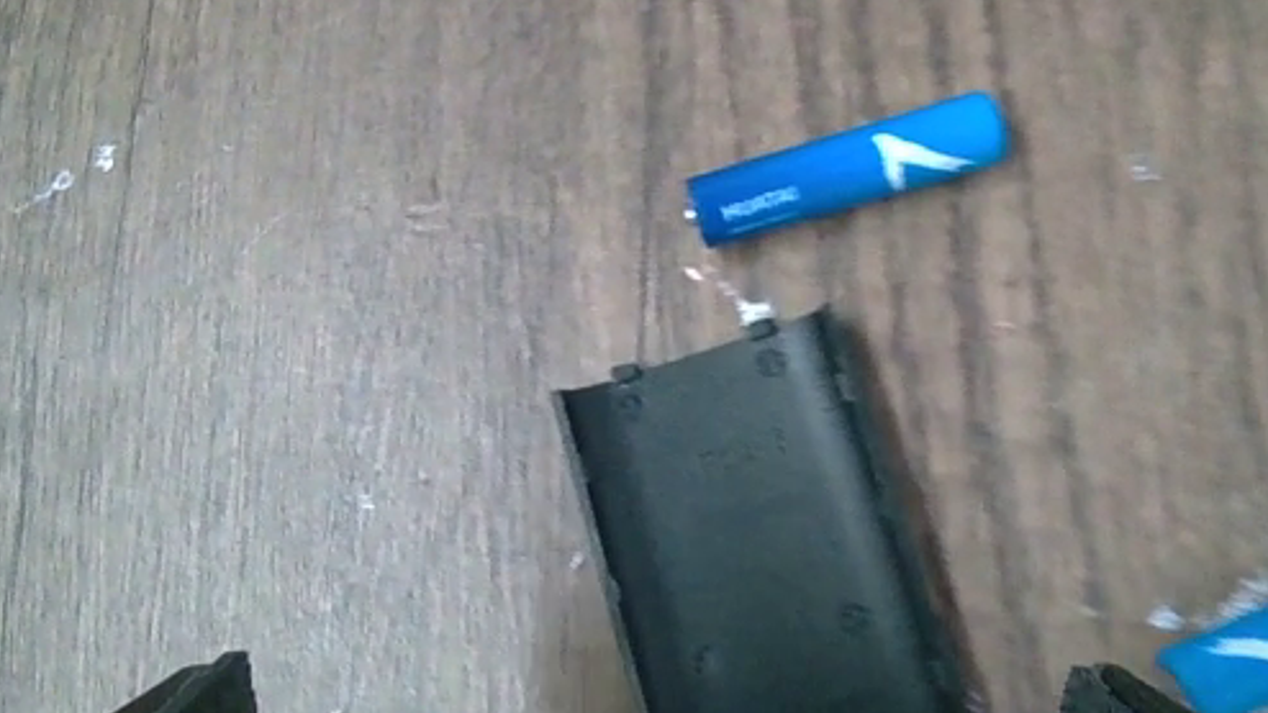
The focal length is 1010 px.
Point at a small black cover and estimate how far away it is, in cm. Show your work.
Pixel: (789, 655)
Opposite edges: (616, 624), (909, 536)
Span in the image = sqrt((909 - 616)**2 + (624 - 536)**2) = 306 px
Physical span ~ 4.0 cm
Depth = focal length * physical span / span in the image = 1010 * 4.0 / 306 = 13.2 cm
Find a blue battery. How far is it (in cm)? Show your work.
Pixel: (915, 150)
Opposite edges: (692, 217), (1004, 123)
Span in the image = sqrt((1004 - 692)**2 + (217 - 123)**2) = 326 px
Physical span ~ 4.3 cm
Depth = focal length * physical span / span in the image = 1010 * 4.3 / 326 = 13.3 cm
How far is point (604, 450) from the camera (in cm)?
14.0
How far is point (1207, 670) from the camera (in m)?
0.12
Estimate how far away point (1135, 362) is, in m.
0.13
